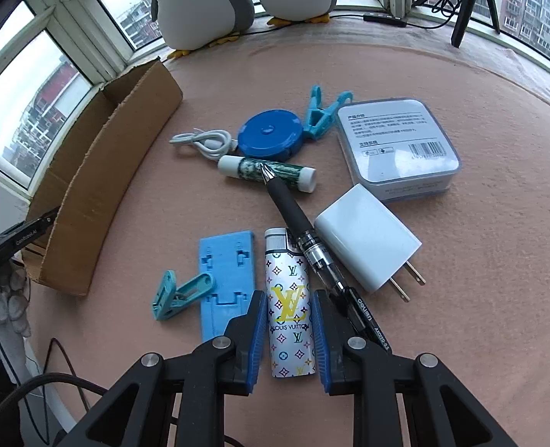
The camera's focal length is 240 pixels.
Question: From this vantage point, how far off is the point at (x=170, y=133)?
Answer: 225 millimeters

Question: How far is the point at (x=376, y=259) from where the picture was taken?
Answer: 102 millimeters

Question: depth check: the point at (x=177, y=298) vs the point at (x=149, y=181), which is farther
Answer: the point at (x=149, y=181)

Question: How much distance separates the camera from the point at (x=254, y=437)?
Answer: 99 millimeters

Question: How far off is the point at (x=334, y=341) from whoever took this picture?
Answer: 74 millimeters

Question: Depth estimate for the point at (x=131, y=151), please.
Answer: 200 millimeters

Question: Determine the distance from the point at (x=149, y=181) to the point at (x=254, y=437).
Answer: 225 millimeters

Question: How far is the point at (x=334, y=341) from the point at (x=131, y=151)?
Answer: 237 millimeters

